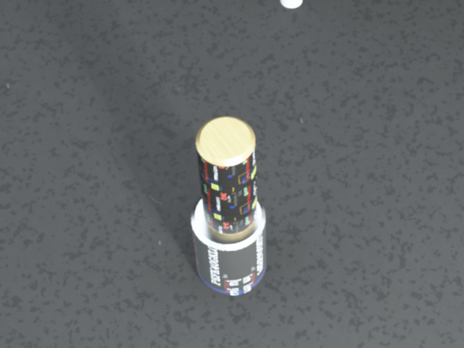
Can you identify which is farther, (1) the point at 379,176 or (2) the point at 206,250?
(1) the point at 379,176

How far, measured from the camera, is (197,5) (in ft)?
4.489

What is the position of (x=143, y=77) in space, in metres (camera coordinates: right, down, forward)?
(-0.106, -0.116, 1.312)

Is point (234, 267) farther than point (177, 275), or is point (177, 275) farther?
point (177, 275)

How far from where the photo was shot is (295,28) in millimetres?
1344

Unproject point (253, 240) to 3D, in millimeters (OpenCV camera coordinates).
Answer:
(21, 65, 1069)

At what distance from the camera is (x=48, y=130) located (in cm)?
127.5

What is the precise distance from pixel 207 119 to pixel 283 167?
0.111 m

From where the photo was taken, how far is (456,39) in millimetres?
1327

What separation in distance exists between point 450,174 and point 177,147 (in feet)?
1.020

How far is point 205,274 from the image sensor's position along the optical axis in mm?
1134

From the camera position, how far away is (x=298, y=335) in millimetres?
1130

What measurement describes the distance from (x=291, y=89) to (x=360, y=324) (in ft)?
1.016

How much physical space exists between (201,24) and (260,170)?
0.225 m

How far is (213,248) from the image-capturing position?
1.068m

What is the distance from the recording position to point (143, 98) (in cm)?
129.5

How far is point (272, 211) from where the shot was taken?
120.8 centimetres

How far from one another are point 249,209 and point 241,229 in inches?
1.18

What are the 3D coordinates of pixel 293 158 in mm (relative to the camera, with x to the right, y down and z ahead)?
(71, -18, 1244)

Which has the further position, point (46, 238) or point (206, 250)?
point (46, 238)

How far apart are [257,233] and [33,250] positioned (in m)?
0.271
